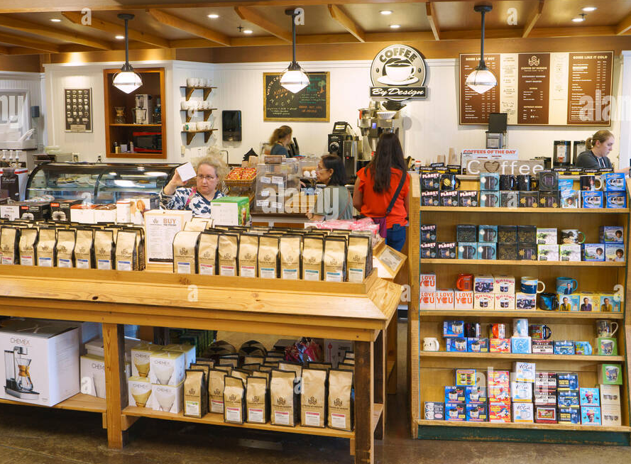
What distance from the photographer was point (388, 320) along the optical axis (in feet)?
11.6

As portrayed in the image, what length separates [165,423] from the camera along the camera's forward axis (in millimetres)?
4328

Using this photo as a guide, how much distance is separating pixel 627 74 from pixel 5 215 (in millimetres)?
6641

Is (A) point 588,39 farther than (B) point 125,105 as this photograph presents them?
No

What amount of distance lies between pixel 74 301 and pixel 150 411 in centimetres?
75

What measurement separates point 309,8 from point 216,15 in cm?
103

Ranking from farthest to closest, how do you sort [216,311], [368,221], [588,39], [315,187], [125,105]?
1. [125,105]
2. [588,39]
3. [315,187]
4. [368,221]
5. [216,311]

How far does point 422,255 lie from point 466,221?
38cm

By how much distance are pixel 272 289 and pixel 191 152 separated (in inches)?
237

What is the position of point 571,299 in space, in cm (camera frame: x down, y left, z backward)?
(39, -149, -414)

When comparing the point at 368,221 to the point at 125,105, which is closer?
the point at 368,221

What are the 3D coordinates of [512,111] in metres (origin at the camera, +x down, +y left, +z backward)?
(-1.42, -2.31, -8.33)

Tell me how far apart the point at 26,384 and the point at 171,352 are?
0.89m

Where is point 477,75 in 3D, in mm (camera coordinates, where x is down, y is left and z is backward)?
(-1378, -1424, -6234)

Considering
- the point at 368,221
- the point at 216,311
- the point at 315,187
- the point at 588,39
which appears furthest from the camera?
the point at 588,39

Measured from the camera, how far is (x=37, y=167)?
262 inches

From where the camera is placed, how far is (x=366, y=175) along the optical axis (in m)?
5.58

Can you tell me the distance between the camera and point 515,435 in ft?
13.4

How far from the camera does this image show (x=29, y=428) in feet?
14.0

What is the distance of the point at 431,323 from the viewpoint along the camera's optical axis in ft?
14.2

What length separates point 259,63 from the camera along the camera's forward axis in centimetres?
927

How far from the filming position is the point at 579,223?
4251mm

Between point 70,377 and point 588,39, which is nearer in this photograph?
point 70,377
